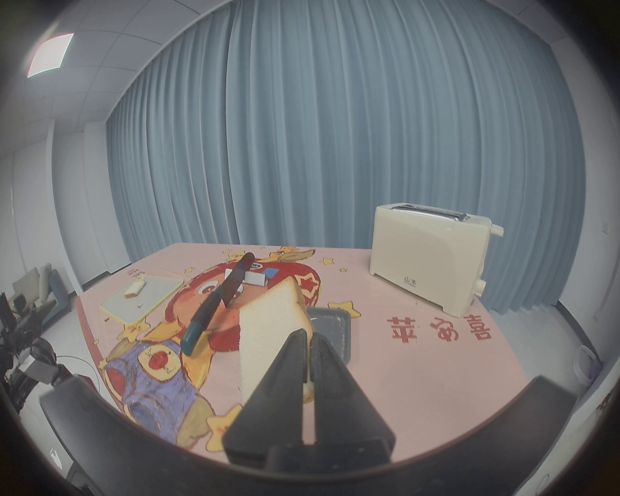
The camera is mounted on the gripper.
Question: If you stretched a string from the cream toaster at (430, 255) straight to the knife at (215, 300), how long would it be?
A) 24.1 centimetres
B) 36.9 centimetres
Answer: B)

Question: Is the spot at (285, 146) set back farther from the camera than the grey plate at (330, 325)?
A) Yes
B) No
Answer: A)

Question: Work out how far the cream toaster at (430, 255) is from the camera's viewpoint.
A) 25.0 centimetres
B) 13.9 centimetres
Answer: A)

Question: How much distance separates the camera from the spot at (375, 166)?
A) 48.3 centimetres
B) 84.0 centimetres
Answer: B)

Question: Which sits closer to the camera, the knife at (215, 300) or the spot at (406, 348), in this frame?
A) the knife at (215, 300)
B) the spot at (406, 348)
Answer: B)

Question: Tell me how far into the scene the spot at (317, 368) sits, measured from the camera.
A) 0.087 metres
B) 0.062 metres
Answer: B)

